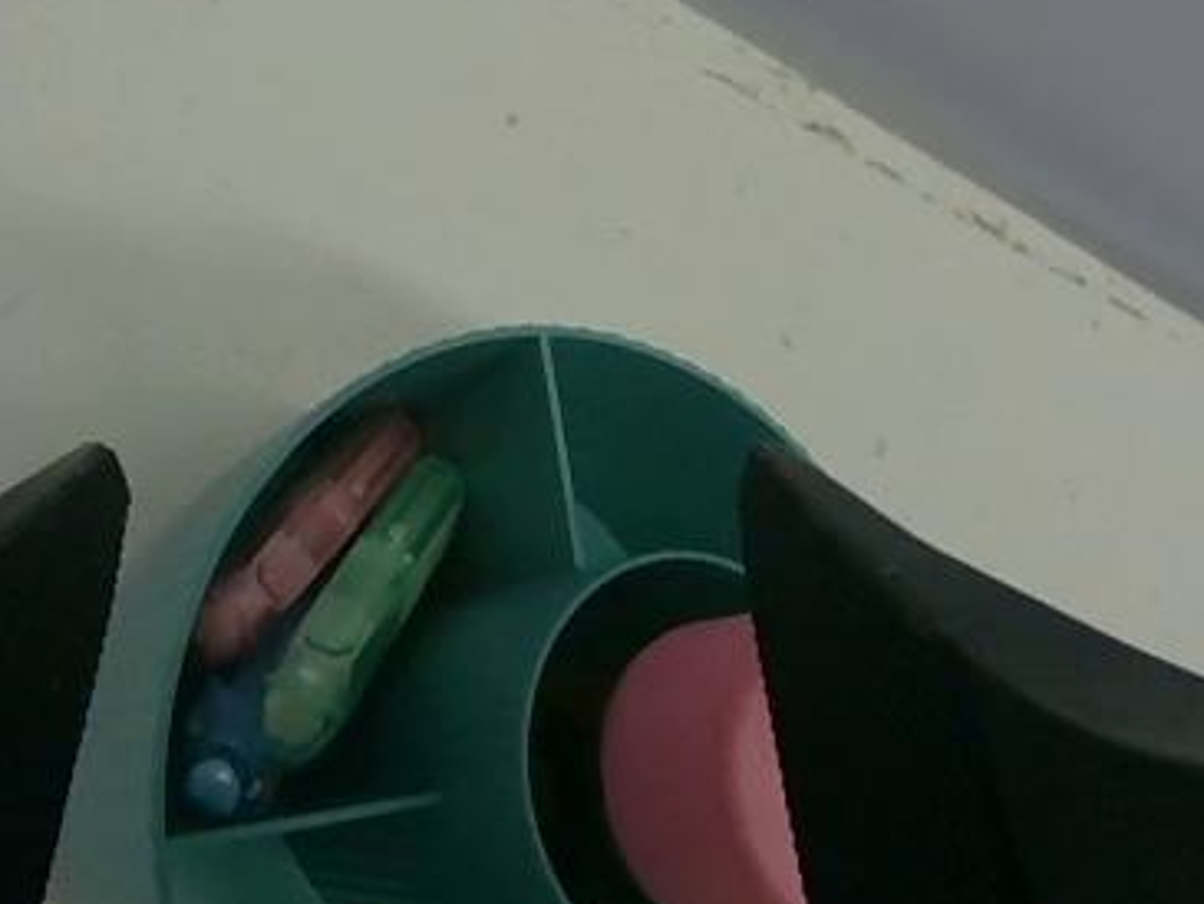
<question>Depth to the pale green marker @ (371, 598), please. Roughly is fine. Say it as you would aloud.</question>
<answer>one hundred ninety-nine millimetres</answer>
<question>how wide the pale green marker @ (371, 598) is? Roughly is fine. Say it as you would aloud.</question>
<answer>fourteen millimetres</answer>
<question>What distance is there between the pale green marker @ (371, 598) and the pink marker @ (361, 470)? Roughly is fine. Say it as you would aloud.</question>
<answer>twenty-five millimetres</answer>
